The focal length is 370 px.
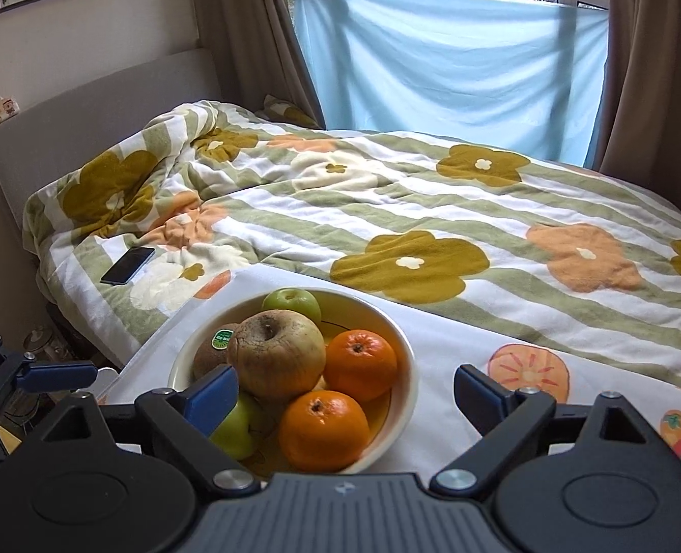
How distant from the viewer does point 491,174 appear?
1023 mm

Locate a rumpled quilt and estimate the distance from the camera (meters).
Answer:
(439, 212), 0.888 meters

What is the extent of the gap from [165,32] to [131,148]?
0.84 metres

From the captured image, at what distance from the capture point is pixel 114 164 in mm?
830

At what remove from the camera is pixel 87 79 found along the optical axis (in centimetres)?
99.7

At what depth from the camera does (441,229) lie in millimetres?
814

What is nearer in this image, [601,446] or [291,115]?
[601,446]

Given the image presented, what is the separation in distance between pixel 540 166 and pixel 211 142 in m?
1.09

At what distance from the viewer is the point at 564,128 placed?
4.078ft

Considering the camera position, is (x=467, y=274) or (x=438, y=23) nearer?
(x=467, y=274)

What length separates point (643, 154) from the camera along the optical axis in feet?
3.25

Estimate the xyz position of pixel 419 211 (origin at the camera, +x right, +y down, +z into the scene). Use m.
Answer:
(0.192, -0.160, 0.908)

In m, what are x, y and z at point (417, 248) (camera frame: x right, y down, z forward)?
(0.157, -0.058, 0.765)

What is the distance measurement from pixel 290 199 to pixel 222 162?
1.010ft

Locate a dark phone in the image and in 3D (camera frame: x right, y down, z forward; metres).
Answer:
(129, 264), at (-0.494, -0.028, 0.793)

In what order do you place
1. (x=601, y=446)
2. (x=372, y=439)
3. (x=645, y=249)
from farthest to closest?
1. (x=645, y=249)
2. (x=372, y=439)
3. (x=601, y=446)

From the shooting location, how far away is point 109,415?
0.246ft

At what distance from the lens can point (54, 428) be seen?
0.199 feet

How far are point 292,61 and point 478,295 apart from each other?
1359 mm
